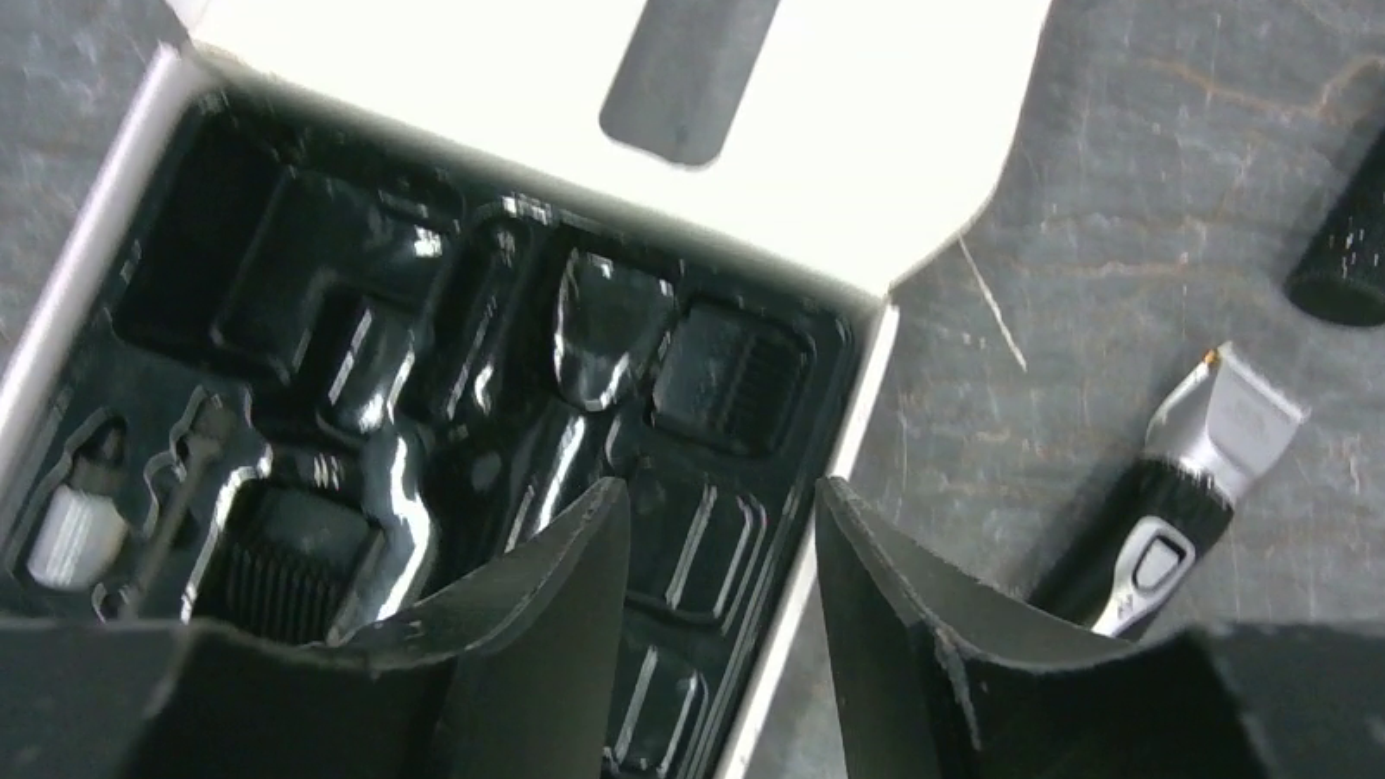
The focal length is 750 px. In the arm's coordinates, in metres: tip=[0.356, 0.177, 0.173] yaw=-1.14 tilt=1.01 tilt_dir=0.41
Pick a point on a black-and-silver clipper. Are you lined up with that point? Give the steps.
Black-and-silver clipper: at (1152, 517)
Going straight down, the gripper lands at: (716, 496)
Gap right in the picture ~ 0.160 m
Gap up in the picture ~ -0.008 m
Picture right, in the arm's axes = (cos(yaw), sin(yaw)) = (cos(-1.14), sin(-1.14)) = (0.418, -0.909)
Picture up, in the arm's axes = (-sin(yaw), cos(yaw)) = (0.909, 0.418)
Move = gap right * picture right + gap up * picture up = 0.160 * (0.418, -0.909) + (-0.008) * (0.909, 0.418) = (0.060, -0.149) m
Target = tip + move = (0.356, 0.177) + (0.060, -0.149) = (0.416, 0.028) m
Length of the move = sqrt(0.060**2 + (-0.149)**2) = 0.161 m
Lined up (within 0.02 m)? 0.161 >= 0.02, so no
